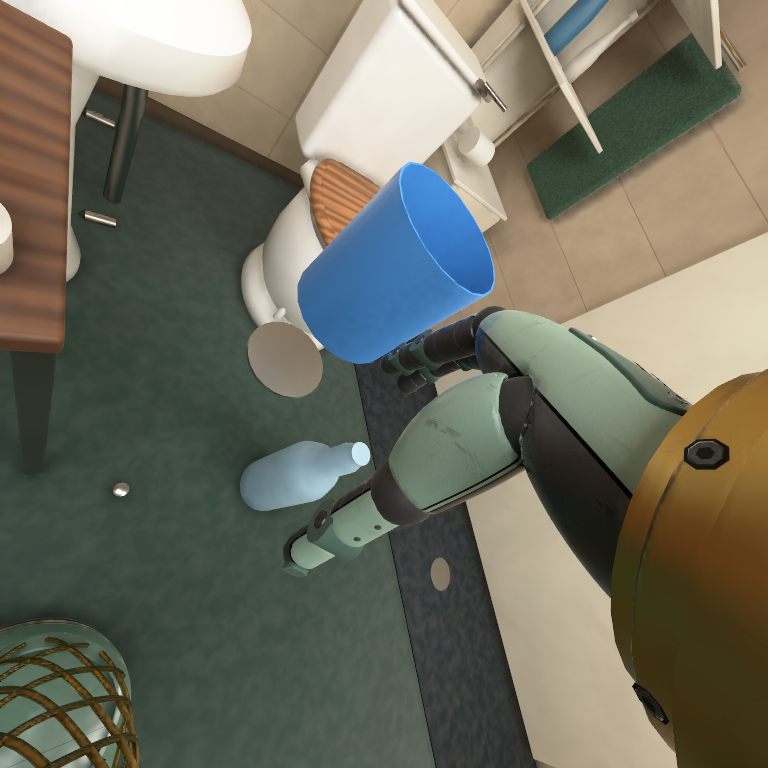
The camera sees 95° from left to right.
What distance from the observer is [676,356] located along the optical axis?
50.83 inches

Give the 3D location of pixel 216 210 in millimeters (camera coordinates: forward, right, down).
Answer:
(1508, -721, -746)

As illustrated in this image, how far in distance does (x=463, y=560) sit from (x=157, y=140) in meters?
2.35

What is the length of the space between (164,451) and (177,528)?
23.3cm

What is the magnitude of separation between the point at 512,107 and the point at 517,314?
199.9 cm

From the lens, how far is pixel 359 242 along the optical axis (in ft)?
0.63

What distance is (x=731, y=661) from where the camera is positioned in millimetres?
30

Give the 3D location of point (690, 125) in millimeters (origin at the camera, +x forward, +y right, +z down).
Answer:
(1309, 1145, -966)

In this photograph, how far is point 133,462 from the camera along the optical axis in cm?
101.6

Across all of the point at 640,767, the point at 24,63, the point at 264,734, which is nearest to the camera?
the point at 24,63

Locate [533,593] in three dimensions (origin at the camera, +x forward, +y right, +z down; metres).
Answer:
(1.631, 0.696, 0.975)

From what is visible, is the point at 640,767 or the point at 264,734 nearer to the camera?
the point at 264,734

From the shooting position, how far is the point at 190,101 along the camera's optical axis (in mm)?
1432

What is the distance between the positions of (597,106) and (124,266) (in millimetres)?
2077

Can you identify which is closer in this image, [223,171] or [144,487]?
[144,487]

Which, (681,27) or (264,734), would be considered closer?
(264,734)

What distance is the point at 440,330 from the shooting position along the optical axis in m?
0.14

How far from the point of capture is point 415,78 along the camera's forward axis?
103.6 centimetres

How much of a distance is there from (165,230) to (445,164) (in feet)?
3.76

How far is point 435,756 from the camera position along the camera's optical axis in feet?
4.38

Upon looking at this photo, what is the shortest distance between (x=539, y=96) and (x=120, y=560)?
2.32 metres

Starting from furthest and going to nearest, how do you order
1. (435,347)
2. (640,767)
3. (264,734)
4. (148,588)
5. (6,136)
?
(640,767) → (264,734) → (148,588) → (6,136) → (435,347)

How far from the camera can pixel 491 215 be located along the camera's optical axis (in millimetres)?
1662
